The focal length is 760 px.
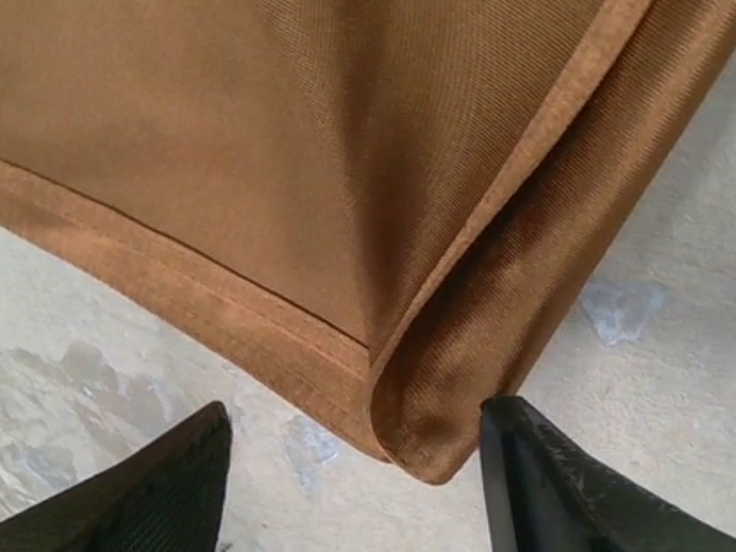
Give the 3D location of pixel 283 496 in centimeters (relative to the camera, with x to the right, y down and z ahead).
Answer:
(-2.5, 6.5, 22.6)

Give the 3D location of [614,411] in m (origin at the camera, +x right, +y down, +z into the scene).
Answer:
(0.057, 0.031, 0.171)

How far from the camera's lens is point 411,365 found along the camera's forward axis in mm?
162

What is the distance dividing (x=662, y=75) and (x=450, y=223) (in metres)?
0.05

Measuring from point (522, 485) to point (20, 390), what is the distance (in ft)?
0.59

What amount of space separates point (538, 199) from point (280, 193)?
0.06 m

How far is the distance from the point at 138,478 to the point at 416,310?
0.07m

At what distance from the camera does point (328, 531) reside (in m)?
0.23

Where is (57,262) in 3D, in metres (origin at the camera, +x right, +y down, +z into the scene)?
(-0.084, -0.003, 0.209)

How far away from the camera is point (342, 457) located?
0.21 metres

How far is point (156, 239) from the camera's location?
0.19 meters

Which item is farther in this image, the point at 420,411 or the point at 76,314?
the point at 76,314

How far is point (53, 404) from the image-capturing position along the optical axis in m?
0.24

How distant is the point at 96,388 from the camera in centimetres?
23.0

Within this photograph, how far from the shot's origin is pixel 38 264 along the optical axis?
0.697ft

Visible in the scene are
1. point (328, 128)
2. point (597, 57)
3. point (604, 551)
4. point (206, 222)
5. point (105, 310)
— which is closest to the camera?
point (604, 551)

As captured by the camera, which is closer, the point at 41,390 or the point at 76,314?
the point at 76,314

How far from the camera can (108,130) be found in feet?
0.57

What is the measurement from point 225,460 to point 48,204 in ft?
0.30

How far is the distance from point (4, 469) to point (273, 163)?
0.18 m

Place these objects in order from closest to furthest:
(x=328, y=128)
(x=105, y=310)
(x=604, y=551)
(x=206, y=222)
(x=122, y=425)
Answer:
(x=604, y=551) < (x=328, y=128) < (x=206, y=222) < (x=105, y=310) < (x=122, y=425)

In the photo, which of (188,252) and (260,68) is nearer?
(260,68)

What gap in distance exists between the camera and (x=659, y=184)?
0.14 meters
